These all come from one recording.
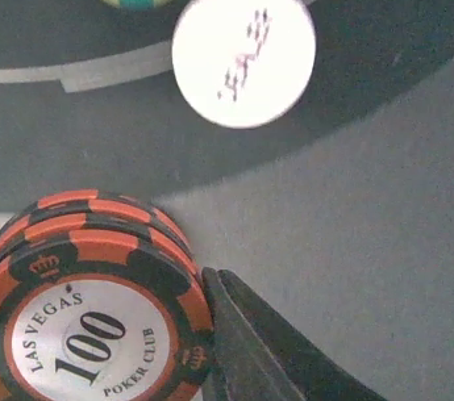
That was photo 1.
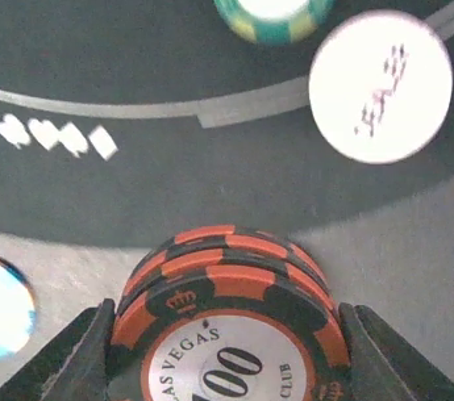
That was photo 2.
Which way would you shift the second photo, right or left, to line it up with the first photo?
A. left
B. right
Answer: A.
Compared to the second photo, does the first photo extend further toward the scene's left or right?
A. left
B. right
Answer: B.
